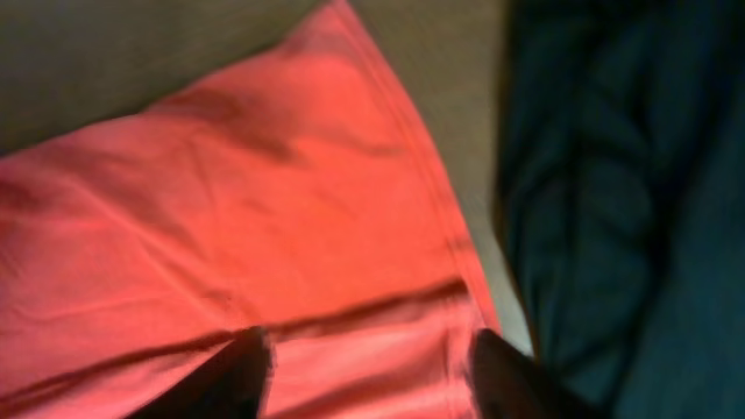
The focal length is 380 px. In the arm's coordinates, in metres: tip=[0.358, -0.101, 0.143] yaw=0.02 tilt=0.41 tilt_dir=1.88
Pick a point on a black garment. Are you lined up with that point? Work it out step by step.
Black garment: pixel (622, 164)
Where the gripper would land: (399, 255)
Gap right in the picture ~ 0.122 m
Gap up in the picture ~ 0.057 m
Picture right, in the arm's axes = (cos(yaw), sin(yaw)) = (cos(0.02), sin(0.02)) = (1.000, 0.020)
Picture up, in the arm's axes = (-sin(yaw), cos(yaw)) = (-0.020, 1.000)
Move = gap right * picture right + gap up * picture up = 0.122 * (1.000, 0.020) + 0.057 * (-0.020, 1.000) = (0.121, 0.059) m
Goal = tip + move = (0.358, -0.101) + (0.121, 0.059) = (0.479, -0.042) m
Length of the move = sqrt(0.121**2 + 0.059**2) = 0.135 m
Lined up (within 0.02 m)? 0.135 >= 0.02, so no
